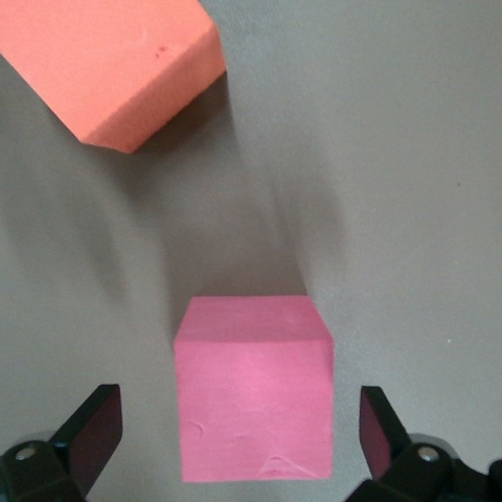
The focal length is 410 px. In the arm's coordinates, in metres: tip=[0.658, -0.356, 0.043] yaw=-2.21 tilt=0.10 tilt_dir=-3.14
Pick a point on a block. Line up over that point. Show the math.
Block: pixel (254, 356)
Going straight down, the gripper lands at: (240, 408)
Error right in the picture ≈ 0.006 m
Error up in the picture ≈ 0.027 m
Picture right, in the arm's axes = (cos(yaw), sin(yaw)) = (cos(-2.21), sin(-2.21)) = (-0.597, -0.803)
Picture up, in the arm's axes = (-sin(yaw), cos(yaw)) = (0.803, -0.597)
Move = error right · picture right + error up · picture up = 0.006 · (-0.597, -0.803) + 0.027 · (0.803, -0.597) = (0.018, -0.021) m
Target = tip + move = (0.658, -0.356) + (0.018, -0.021) = (0.676, -0.377) m
Length of the move = √(0.018² + (-0.021)²) = 0.028 m
Lined up already (within 0.02 m)? 0.028 ≥ 0.02, so no
